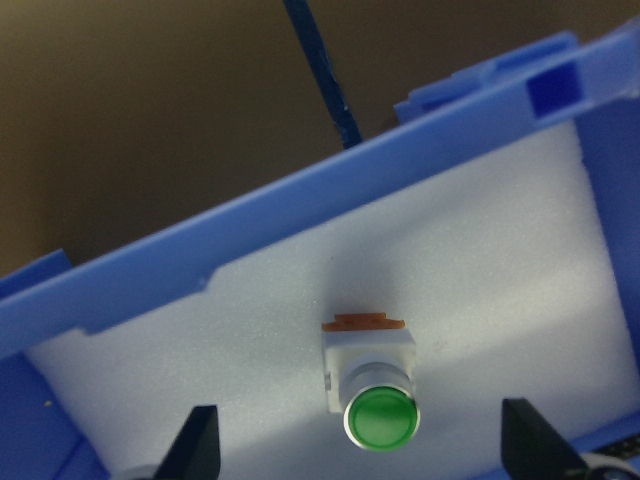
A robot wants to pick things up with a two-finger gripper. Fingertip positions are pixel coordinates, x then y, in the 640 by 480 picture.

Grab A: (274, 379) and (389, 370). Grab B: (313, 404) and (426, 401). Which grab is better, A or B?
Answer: B

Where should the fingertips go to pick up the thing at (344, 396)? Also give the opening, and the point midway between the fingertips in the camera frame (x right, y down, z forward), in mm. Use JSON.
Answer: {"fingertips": [[273, 387], [468, 373]], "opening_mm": 86, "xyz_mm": [21, 62, 204]}

